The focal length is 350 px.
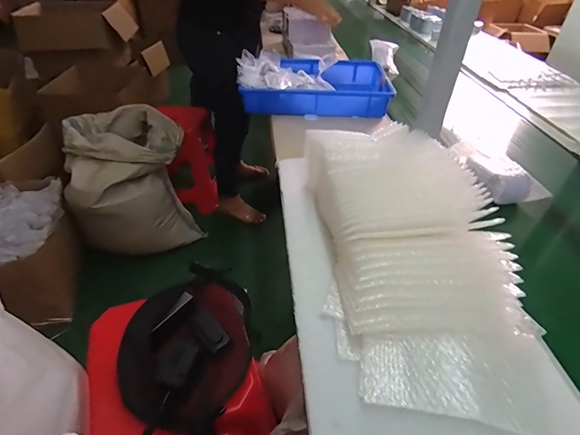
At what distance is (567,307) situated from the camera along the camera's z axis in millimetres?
1027

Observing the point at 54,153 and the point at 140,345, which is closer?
the point at 140,345

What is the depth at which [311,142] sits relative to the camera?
2.123 feet

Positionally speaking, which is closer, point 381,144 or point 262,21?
point 381,144

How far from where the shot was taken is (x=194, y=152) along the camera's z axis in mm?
1783

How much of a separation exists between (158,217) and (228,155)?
526 millimetres

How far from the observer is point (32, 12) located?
6.709 ft

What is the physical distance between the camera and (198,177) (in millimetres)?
1850

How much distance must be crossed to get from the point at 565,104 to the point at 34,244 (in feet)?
5.764

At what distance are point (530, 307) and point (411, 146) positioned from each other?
2.813 ft

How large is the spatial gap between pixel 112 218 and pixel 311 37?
1016mm

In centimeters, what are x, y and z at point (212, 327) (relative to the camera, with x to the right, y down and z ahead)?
(-14.8, 21.1, 67.5)

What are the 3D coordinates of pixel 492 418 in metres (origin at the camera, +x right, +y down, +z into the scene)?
(0.218, 0.216, 0.380)

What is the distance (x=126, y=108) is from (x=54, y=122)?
370mm

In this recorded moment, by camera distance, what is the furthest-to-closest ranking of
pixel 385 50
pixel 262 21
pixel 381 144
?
pixel 262 21, pixel 385 50, pixel 381 144

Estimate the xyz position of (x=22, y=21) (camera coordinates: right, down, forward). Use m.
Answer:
(-1.550, -1.140, 2.049)

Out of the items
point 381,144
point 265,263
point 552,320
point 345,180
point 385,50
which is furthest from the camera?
point 265,263

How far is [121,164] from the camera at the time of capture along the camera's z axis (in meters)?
1.305

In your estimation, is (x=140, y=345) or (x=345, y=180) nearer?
(x=345, y=180)

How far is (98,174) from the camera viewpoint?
4.191 feet

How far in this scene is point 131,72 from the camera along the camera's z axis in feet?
5.787

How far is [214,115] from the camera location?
171.3 centimetres

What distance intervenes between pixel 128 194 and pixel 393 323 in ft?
3.948
